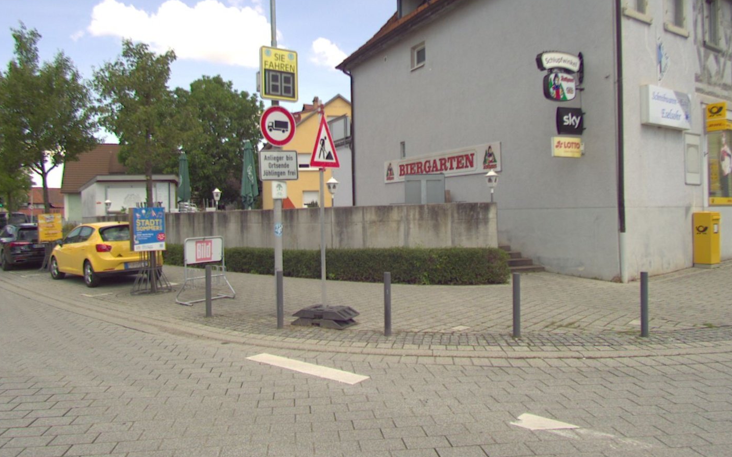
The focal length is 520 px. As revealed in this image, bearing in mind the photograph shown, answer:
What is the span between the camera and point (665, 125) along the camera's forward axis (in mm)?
11952

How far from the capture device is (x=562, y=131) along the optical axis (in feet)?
39.0

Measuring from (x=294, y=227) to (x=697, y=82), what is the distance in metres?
10.7

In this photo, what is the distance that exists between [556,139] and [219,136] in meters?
42.1

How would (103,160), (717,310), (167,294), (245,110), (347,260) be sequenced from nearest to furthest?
(717,310)
(167,294)
(347,260)
(245,110)
(103,160)

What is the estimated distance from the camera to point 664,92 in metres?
11.6

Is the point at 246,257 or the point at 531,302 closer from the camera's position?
the point at 531,302

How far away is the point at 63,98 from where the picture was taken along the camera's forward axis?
14.2 metres

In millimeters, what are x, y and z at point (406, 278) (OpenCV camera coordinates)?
(845, 1013, 11046)

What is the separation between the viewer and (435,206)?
11.6m

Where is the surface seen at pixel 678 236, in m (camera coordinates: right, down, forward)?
(7.16, 0.16, 12.38)

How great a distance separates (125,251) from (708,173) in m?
14.1

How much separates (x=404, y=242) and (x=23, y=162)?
1114cm

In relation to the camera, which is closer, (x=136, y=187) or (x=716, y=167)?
(x=716, y=167)

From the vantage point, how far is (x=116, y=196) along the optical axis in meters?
24.4

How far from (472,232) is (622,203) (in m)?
3.01

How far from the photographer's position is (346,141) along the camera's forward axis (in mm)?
21422

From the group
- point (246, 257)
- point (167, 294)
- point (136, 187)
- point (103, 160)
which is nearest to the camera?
point (167, 294)

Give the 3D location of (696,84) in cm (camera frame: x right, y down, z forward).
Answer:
(806, -344, 1310)

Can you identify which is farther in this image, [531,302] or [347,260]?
[347,260]

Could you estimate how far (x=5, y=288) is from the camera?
12026mm

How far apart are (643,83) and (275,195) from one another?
32.9 m

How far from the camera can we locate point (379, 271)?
11267 mm
